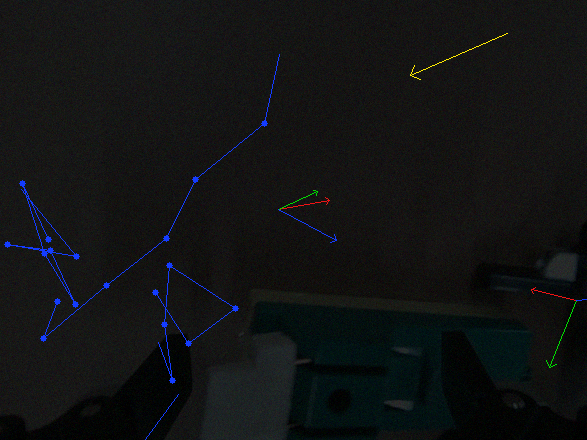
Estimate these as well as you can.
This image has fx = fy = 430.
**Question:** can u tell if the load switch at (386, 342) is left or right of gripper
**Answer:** right

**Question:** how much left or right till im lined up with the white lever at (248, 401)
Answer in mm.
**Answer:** Close to 19 millimeters to the left.

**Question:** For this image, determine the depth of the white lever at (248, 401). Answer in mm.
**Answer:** I'd say 131 millimeters.

